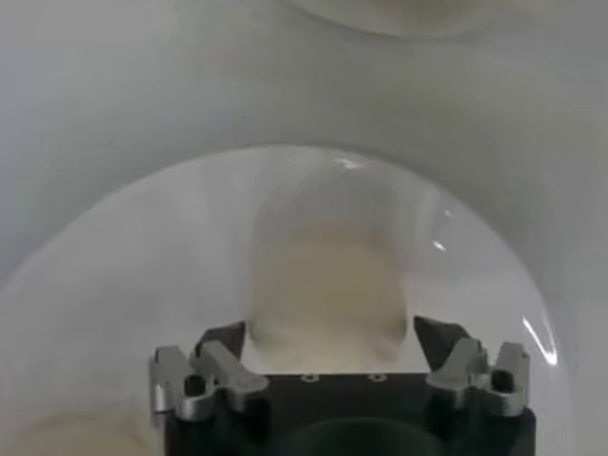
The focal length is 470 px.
Input: Guess how far the spot at pixel column 586, row 390 is from the lens. A rough figure will do.
Output: About 299 mm
Input: What distance is the spot at pixel column 213, row 283 from the camera at? A rough figure will do.
Output: About 230 mm
Input: From this vantage point, how far off is the spot at pixel column 580, row 198? A rough figure will do.
Output: About 294 mm
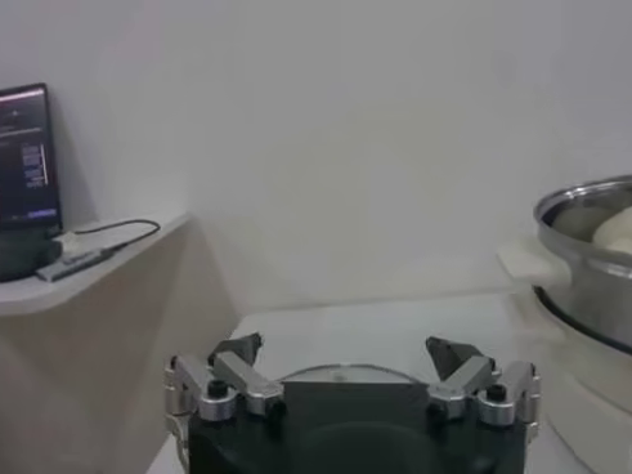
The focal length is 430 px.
Input: Guess how far the spot at pixel column 397, row 242 is from the lens. A rough figure will do.
Output: About 732 mm
Input: What distance is the spot at pixel column 278, row 374 from the camera at? A rough figure will do.
Output: About 599 mm
Input: From this vantage point, how far off is the spot at pixel column 554, row 367? A rough figure will do.
Output: About 393 mm
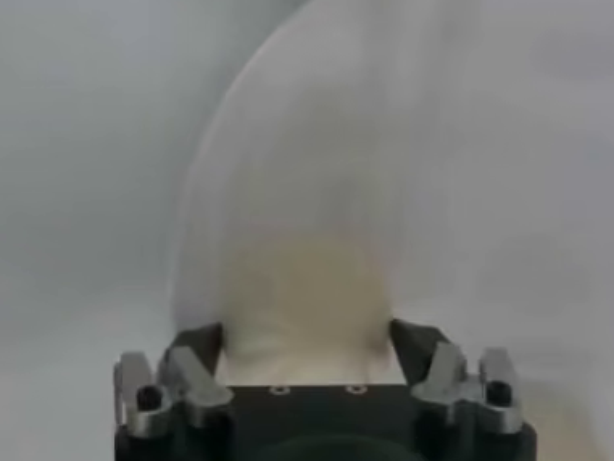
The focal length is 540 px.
Input: Guess how far the spot at pixel column 16, row 321 is from the lens. A rough figure will do.
Output: About 235 mm
Input: What distance is the spot at pixel column 108, row 87 from the camera at? A rough figure will do.
Output: About 232 mm
Input: From this vantage point, how far off is the spot at pixel column 269, row 2? A rough figure will do.
Output: About 240 mm
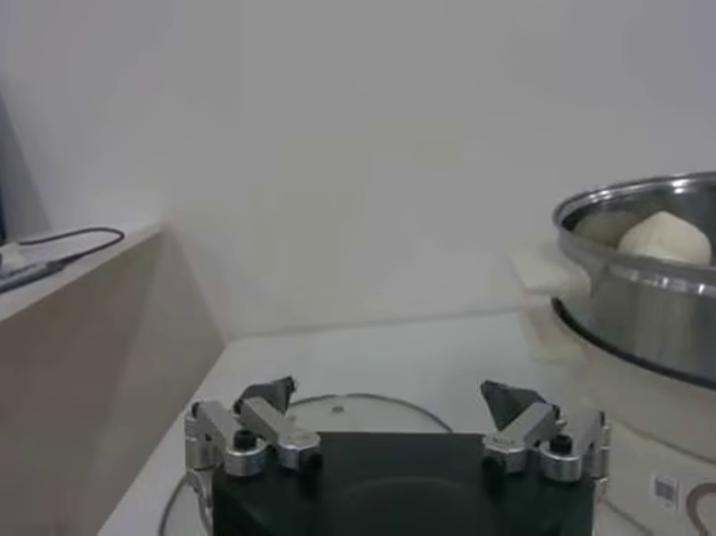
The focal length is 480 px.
Input: Guess how far the spot at pixel column 398, row 357 is from the lens. A rough figure will do.
Output: About 651 mm
Input: What distance is the spot at pixel column 277, row 293 from the camera at? A rough figure will do.
Output: About 762 mm
Input: From this vantage point, how far off is the spot at pixel column 497, row 262? A rough figure will do.
Output: About 717 mm
